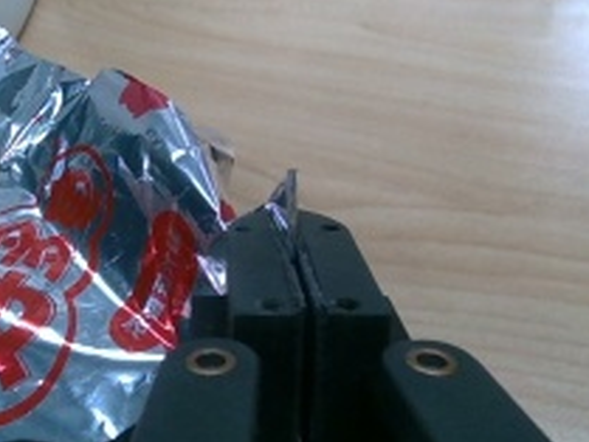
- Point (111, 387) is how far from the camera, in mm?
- approximately 104 millimetres
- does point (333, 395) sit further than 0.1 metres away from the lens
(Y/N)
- N
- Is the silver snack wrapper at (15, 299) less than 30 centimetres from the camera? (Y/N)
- Y
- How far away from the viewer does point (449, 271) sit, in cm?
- approximately 18.1 centimetres
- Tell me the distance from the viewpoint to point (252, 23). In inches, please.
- approximately 11.4 inches
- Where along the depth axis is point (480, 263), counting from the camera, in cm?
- approximately 18.2 centimetres
